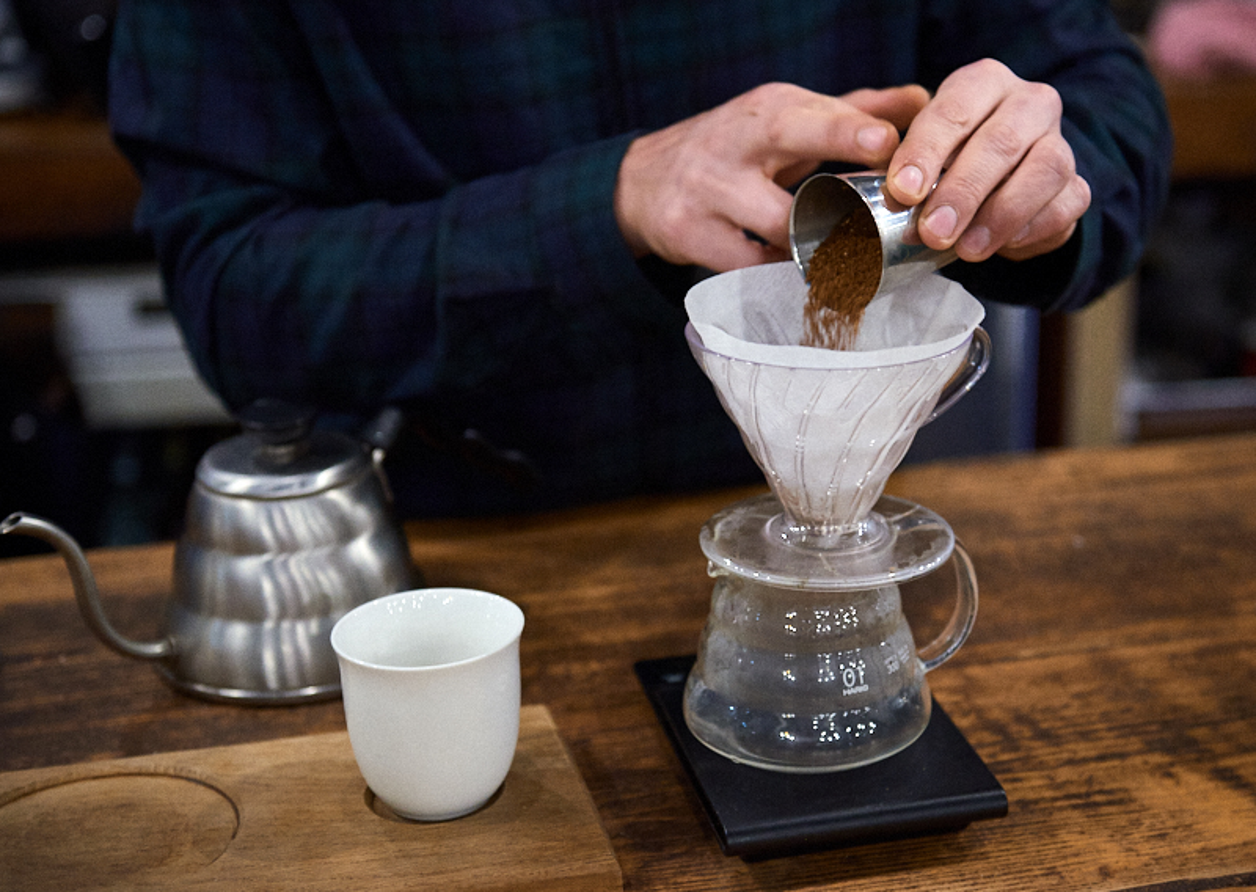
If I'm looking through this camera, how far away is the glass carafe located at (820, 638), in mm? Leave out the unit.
763
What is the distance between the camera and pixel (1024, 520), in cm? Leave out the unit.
101.3
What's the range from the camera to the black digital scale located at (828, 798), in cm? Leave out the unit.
73.5
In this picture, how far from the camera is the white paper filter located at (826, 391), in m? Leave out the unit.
0.710
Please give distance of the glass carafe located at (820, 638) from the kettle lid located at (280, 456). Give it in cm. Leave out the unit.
26.4
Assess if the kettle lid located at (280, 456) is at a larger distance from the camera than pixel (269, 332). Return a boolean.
False
